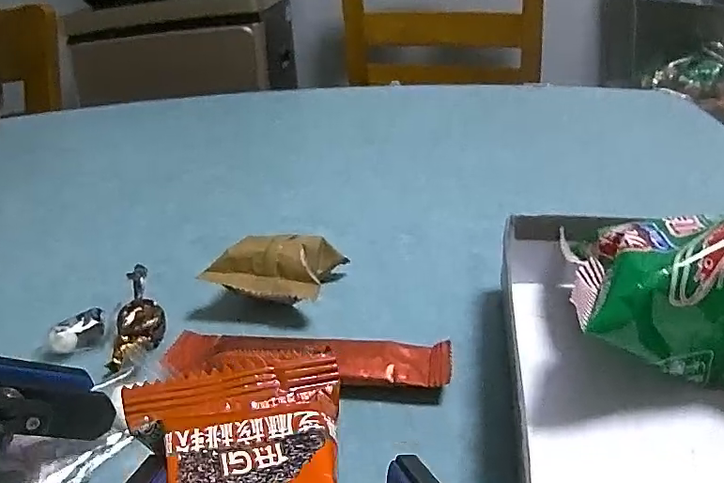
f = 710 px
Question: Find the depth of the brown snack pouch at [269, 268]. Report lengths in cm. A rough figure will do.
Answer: Close to 36 cm.

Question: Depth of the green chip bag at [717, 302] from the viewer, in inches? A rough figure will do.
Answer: Roughly 9 in from the viewpoint.

